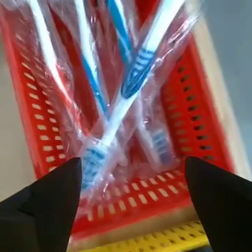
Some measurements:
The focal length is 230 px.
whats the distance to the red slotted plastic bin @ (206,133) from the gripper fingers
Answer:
6.2 centimetres
